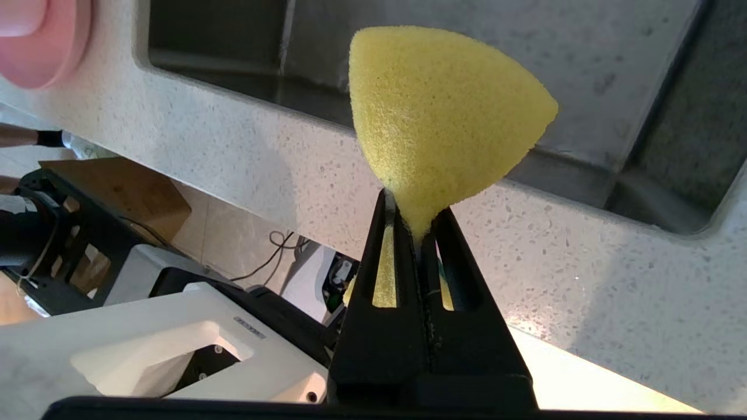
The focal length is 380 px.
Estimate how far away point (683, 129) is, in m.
0.336
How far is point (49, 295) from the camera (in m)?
0.480
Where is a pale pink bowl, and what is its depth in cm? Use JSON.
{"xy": [39, 56], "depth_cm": 41.3}
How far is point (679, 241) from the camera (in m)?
0.239
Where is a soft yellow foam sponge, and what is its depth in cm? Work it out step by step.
Pixel: (455, 111)
Edges: (377, 27), (494, 182)
Size in pixels = sqrt((494 - 377)^2 + (182 - 27)^2) = 194 px
Actual size ≈ 5.6 cm
Distance from the camera = focal length * actual size / size in pixels = 380 * 5.6 / 194 = 11.0 cm
